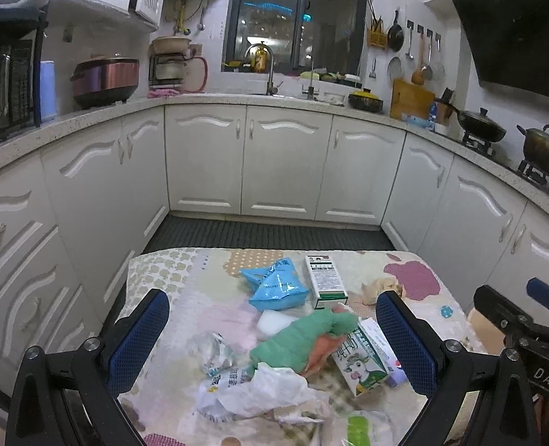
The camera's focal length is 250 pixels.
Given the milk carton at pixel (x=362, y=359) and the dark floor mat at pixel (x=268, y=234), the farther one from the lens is the dark floor mat.
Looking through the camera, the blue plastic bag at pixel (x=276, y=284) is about 0.34 m away.
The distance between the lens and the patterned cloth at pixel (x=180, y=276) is 0.39 m.
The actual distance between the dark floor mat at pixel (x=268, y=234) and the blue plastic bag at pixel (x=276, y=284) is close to 1.11 m.
